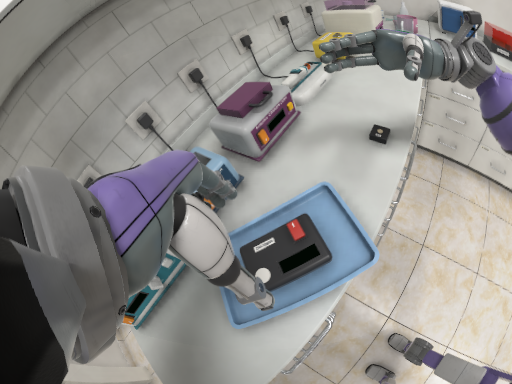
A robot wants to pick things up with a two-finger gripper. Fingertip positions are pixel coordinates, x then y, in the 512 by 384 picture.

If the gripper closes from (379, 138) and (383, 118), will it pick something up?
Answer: No

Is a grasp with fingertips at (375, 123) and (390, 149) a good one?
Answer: Yes

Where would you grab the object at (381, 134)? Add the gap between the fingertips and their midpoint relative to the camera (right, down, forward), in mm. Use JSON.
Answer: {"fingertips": [[366, 132], [392, 140]], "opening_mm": 61, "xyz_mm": [262, -118, 357]}

